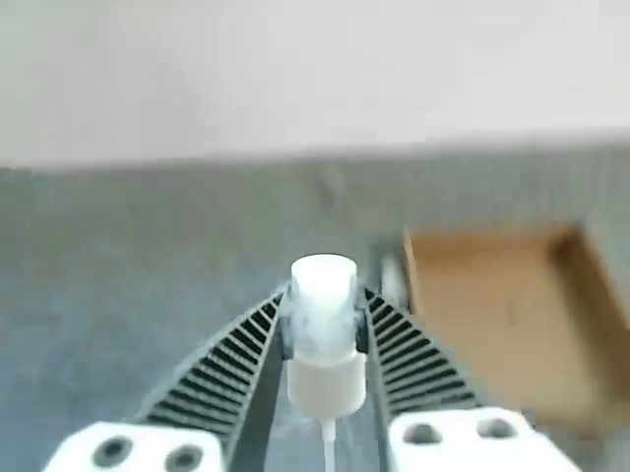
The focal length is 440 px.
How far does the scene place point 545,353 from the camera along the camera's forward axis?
35.3 centimetres

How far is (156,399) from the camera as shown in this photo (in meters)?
0.09

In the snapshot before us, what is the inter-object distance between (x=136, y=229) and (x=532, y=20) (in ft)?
1.43

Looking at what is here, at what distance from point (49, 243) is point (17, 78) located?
0.566 ft

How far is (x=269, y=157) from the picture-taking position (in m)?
0.52

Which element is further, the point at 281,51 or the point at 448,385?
the point at 281,51

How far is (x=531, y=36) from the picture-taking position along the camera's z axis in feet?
1.38

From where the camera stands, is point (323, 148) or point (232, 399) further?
point (323, 148)

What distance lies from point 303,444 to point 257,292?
13.8 centimetres

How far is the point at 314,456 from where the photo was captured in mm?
320

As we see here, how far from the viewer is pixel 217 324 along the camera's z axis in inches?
15.42

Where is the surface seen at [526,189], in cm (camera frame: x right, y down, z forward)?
(21.9, -4.8, 46.1)

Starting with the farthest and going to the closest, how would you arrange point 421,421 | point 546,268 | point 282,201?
point 282,201
point 546,268
point 421,421

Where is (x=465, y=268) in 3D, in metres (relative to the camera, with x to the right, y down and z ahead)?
(0.137, 0.030, 0.405)

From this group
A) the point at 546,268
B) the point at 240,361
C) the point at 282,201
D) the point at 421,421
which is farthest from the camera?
the point at 282,201

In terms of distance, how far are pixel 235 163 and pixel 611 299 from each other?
15.35 inches

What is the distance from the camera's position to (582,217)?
17.04 inches

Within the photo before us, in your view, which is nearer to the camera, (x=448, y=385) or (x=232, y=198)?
(x=448, y=385)

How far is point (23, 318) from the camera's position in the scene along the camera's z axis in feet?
1.35

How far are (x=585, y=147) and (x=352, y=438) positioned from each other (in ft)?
1.31

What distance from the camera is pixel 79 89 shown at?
46.6 centimetres

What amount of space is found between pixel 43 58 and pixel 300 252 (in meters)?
0.32

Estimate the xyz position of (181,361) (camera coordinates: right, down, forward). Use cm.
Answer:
(-11.1, 10.5, 37.3)
